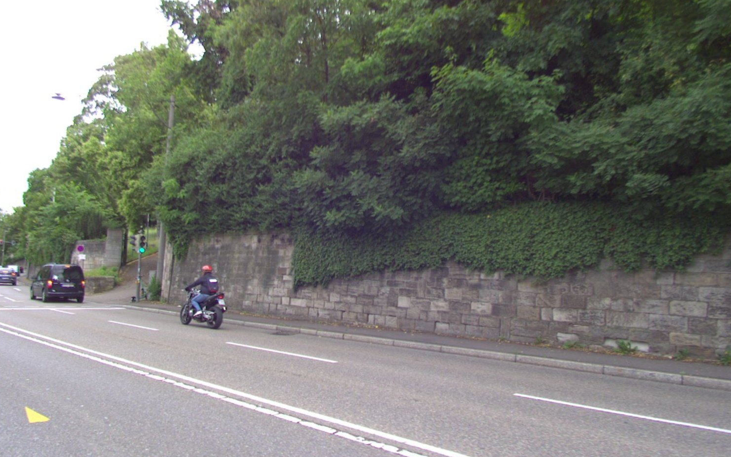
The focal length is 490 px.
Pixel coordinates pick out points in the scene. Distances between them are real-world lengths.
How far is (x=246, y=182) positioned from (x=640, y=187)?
1120 centimetres

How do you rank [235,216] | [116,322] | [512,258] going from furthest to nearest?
[235,216] → [116,322] → [512,258]

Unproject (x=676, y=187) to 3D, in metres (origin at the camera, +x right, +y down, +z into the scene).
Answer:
(5.40, -0.69, 9.23)

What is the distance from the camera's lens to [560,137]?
9.98 meters

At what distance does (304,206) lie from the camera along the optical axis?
15118 mm

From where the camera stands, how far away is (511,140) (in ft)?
36.8

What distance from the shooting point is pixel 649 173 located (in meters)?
9.50

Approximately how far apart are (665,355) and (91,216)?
34.5m

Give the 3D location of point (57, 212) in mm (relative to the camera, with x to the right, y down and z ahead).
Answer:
(-24522, -1305, 36896)

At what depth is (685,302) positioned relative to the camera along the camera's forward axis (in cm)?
941

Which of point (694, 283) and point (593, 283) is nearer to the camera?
point (694, 283)

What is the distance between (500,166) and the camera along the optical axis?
37.7 feet

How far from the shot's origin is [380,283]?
13.5m

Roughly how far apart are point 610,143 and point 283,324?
8.80m

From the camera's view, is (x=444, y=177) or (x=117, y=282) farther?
(x=117, y=282)

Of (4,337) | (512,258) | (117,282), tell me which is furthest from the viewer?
(117,282)

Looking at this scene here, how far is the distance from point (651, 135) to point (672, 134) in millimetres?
321

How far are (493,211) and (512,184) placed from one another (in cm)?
73

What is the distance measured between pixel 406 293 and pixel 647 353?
5434 millimetres

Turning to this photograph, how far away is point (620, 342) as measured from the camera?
9.80 m

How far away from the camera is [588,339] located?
10.2 meters

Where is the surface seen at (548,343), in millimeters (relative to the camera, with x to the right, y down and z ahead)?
(3639, 2253, 10175)
